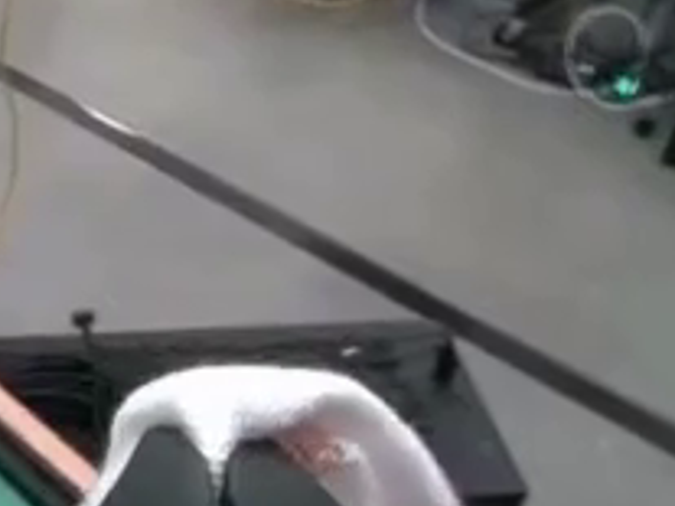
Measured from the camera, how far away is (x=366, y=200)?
94.64 inches

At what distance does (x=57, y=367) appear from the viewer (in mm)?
965

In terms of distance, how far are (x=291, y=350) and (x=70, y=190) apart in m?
1.336

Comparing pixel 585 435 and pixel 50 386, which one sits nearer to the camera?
pixel 50 386

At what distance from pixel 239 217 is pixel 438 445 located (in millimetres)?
1325

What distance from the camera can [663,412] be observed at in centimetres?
193.6

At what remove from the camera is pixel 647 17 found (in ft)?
9.795

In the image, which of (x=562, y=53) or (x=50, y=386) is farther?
(x=562, y=53)

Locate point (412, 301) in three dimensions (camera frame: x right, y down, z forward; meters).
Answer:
(0.131, 0.096, 2.128)

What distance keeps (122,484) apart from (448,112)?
2.730m

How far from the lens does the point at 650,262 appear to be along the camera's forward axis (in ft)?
7.615

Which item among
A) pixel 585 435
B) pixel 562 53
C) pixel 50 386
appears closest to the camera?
pixel 50 386

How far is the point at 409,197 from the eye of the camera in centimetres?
243.6

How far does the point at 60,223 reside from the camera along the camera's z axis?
7.183 feet

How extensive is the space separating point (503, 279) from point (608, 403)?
1.220 feet

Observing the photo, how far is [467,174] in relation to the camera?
8.345 ft

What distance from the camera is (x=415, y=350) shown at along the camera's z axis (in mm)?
1131

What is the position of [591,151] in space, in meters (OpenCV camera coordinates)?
(0.564, -0.230, 2.682)

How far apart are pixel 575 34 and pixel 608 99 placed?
240 millimetres

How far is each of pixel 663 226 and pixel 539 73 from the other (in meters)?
0.766

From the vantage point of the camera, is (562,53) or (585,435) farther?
(562,53)

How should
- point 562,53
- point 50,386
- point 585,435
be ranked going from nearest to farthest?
point 50,386 → point 585,435 → point 562,53

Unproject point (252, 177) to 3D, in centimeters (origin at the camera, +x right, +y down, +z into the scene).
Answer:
(-19.7, -16.7, 242.8)
